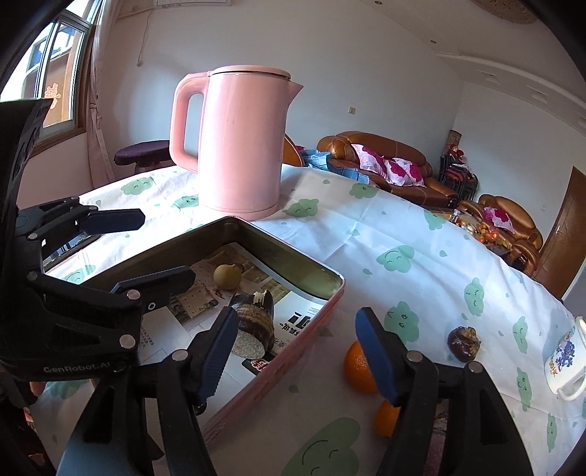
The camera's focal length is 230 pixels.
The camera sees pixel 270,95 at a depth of 241 mm.
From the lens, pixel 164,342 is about 151 mm away.
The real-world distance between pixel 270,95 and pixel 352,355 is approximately 304 mm.
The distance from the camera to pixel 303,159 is 1343 mm.
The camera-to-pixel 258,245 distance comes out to 242 mm.
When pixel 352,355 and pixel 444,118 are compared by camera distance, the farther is pixel 444,118.
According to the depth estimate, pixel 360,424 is 123 mm from the camera.
